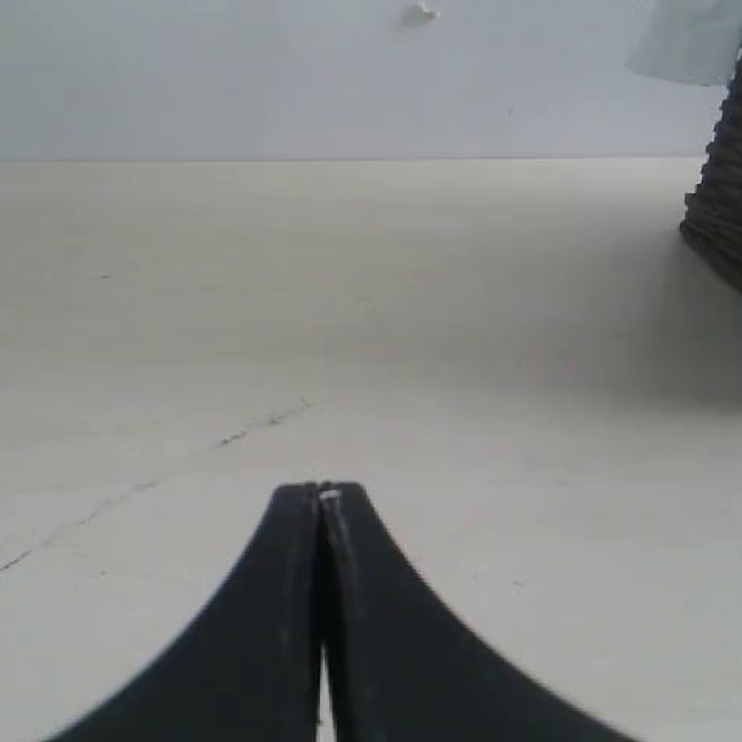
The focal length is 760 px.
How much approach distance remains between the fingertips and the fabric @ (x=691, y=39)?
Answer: Still 0.283 m.
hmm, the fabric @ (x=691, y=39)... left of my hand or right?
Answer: Right!
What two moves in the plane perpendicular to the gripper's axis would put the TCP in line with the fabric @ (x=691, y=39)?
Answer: It's 0.176 m to the right and 0.076 m up in the gripper's frame.
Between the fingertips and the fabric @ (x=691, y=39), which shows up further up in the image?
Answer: The fabric @ (x=691, y=39) is further up in the image.
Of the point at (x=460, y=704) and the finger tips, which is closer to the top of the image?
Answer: The finger tips are closer to the top edge than the point at (x=460, y=704).
